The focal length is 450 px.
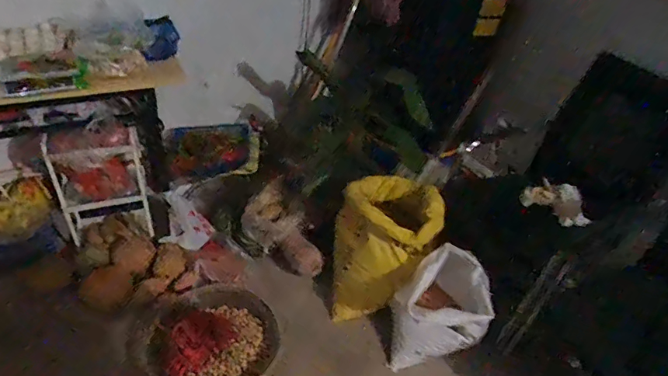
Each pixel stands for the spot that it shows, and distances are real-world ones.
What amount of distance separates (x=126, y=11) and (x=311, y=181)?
33.65 inches

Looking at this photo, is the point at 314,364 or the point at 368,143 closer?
the point at 314,364

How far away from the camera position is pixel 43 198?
1581 millimetres

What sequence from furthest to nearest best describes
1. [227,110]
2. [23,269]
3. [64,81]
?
[227,110], [23,269], [64,81]

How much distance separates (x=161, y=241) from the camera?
66.25 inches

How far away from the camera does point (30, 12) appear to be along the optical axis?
1.472 metres

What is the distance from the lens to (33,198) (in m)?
1.565

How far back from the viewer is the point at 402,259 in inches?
56.74

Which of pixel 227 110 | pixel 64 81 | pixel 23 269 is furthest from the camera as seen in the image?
pixel 227 110

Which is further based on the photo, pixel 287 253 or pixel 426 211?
pixel 287 253

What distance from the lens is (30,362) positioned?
1542 mm

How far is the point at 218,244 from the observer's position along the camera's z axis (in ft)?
5.614

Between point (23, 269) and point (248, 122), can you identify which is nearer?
point (23, 269)

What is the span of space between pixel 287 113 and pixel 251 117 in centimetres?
15.5

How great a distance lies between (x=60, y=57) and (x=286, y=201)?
0.853 metres

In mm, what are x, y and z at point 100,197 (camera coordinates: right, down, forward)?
(-825, 34, 1590)

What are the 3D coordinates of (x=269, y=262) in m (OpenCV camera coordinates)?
(-0.248, 0.287, 1.721)

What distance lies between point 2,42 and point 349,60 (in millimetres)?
1071

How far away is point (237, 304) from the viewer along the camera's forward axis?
157.6 cm

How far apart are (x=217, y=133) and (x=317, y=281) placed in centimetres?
71.0

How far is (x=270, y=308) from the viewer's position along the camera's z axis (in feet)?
4.985

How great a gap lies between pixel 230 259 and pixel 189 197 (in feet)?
0.925

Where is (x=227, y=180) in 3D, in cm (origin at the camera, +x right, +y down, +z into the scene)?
(-41.4, -2.9, 174.6)
